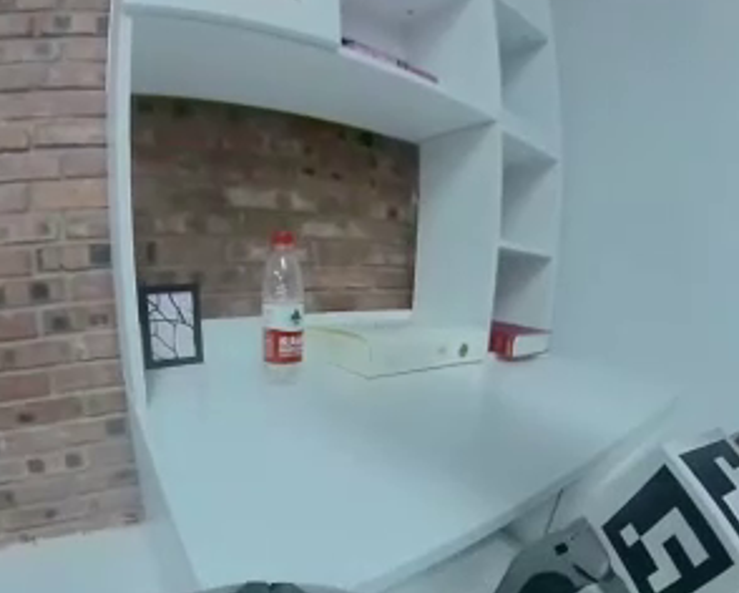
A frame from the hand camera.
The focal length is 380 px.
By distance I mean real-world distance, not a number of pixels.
* **pixel column 33, row 360 → pixel column 46, row 169 length:** 36.7 centimeters
* **pixel column 503, row 468-pixel column 33, row 360 closer to camera:** pixel column 503, row 468
* **pixel column 521, row 471 to pixel column 192, row 51 straight line:** 68.8 centimeters
* **depth to pixel column 46, row 169:** 54.5 centimeters
* **nearer of pixel column 192, row 51 and pixel column 328, row 516:** pixel column 328, row 516
* **pixel column 255, row 192 depth value:** 81.4 centimeters
